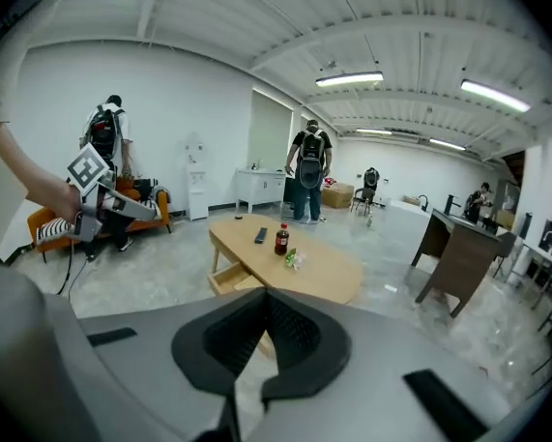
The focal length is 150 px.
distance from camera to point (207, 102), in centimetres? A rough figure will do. 186 cm
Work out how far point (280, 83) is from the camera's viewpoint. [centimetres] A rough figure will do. 255 cm
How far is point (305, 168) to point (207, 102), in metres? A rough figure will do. 1.99 m
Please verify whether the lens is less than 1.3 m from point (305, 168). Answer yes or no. no
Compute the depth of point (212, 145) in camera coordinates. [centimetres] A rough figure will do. 222 cm
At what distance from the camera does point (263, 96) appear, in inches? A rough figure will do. 105 in
